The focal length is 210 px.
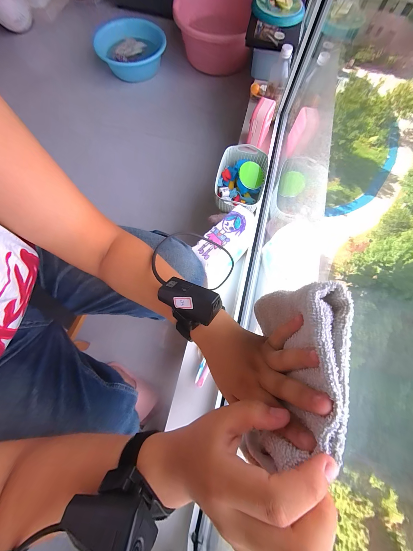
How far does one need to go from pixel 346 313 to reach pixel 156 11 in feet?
5.70

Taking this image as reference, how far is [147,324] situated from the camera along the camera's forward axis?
92.5 cm

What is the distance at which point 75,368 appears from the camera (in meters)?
0.38

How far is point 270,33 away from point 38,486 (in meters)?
1.19

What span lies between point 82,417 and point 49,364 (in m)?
0.12

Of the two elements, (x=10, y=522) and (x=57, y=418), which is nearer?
(x=10, y=522)

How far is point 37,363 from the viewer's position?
1.172 ft

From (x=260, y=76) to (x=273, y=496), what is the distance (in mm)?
1174

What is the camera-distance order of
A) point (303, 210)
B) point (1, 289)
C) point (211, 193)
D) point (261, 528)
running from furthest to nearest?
point (211, 193), point (303, 210), point (1, 289), point (261, 528)

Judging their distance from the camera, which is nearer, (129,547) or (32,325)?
(129,547)

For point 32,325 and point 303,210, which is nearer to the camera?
point 32,325

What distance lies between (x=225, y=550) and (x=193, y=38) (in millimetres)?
1746

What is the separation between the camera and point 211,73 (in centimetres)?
104.6

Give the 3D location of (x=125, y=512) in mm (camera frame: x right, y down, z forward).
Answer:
(-57, 168, 147)

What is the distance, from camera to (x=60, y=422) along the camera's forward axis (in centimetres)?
30.1

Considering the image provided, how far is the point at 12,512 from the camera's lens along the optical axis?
0.19 meters

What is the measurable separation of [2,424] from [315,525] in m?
0.40

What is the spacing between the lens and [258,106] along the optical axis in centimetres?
67.4

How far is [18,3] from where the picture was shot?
0.96 metres

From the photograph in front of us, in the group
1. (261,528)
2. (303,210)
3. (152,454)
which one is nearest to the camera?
(261,528)

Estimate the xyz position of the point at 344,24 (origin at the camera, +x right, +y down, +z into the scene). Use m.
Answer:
(0.462, -0.837, 0.691)

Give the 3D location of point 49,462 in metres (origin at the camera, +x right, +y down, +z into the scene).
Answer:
(-0.166, 0.197, 0.218)

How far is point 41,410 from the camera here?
0.31 metres
